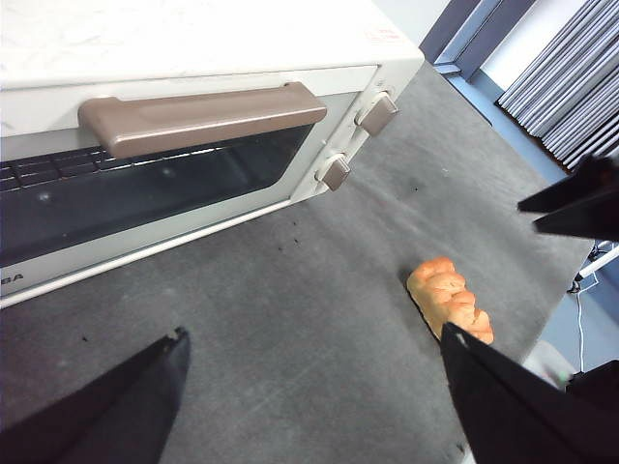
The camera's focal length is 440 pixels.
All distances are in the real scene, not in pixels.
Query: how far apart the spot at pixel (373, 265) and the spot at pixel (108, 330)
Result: 28.0 centimetres
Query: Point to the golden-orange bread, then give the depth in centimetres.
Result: (450, 301), 46.1 centimetres
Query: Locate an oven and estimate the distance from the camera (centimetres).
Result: (194, 58), 21.8 centimetres
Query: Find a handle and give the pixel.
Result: (204, 116)
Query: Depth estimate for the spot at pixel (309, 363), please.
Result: 38.1 centimetres
